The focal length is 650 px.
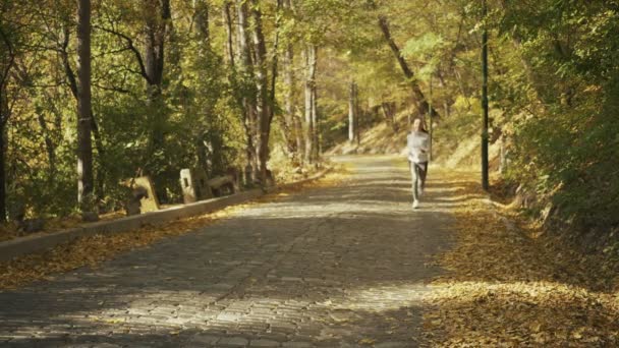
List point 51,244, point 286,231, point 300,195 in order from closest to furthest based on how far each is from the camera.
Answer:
point 51,244, point 286,231, point 300,195

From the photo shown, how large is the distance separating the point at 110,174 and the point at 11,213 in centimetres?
200

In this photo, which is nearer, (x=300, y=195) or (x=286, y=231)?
(x=286, y=231)

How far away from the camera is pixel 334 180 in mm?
26844

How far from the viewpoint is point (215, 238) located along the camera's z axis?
10.6 m

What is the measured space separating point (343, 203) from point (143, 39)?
6942 millimetres

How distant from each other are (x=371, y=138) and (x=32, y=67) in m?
53.1

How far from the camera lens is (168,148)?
14859mm

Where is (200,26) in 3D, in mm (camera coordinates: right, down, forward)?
(-3248, -4366, 19344)

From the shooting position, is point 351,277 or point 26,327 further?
point 351,277

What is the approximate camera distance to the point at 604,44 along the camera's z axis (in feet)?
26.1

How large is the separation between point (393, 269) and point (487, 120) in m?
11.6

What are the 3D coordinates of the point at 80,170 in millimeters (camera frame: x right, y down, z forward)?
(-4282, -67, 12211)

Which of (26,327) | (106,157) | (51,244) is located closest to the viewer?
(26,327)

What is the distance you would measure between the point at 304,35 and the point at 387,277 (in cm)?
1355

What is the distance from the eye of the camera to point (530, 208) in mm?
13867

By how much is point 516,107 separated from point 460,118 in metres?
13.9

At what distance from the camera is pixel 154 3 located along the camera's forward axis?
51.8ft

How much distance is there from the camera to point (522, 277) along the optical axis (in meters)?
7.68

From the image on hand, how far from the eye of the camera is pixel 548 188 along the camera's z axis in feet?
37.0

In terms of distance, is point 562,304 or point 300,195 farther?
point 300,195

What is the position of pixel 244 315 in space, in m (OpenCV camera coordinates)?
(-0.58, 1.28, 5.86)

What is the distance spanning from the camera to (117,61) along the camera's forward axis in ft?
56.4
